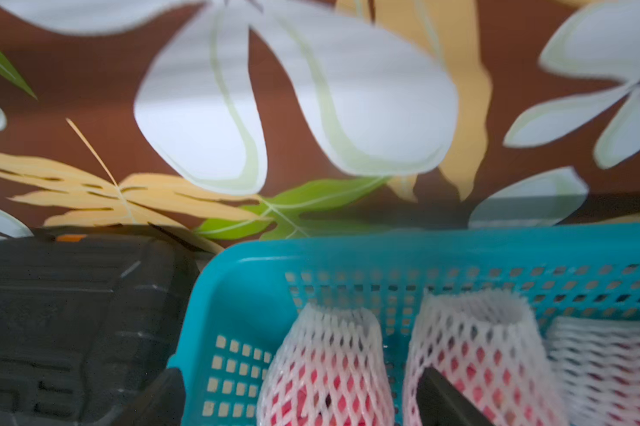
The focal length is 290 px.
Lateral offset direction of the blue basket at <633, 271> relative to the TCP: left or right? Right
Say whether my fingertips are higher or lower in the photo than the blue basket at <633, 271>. Lower
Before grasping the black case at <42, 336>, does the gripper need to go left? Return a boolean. True
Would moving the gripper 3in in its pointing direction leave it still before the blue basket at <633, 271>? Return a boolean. False
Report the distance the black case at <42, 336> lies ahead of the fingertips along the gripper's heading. 9.4cm
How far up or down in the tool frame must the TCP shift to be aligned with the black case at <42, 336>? Down by 8.2cm
